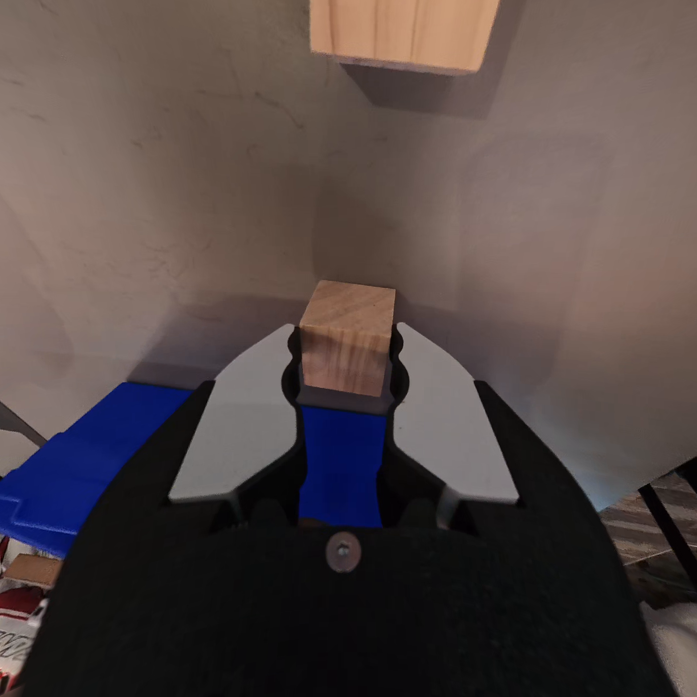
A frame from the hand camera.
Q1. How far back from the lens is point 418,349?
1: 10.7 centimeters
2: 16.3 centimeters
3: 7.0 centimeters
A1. 1: 10.7 centimeters

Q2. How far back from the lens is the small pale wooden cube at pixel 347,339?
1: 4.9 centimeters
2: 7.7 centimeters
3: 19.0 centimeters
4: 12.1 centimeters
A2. 4: 12.1 centimeters

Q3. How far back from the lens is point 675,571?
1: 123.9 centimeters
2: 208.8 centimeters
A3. 2: 208.8 centimeters

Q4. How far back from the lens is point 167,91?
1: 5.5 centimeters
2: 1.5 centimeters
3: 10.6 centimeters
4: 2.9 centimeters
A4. 3: 10.6 centimeters

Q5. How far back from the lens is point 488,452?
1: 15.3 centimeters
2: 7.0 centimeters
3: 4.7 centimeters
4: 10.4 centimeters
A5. 2: 7.0 centimeters

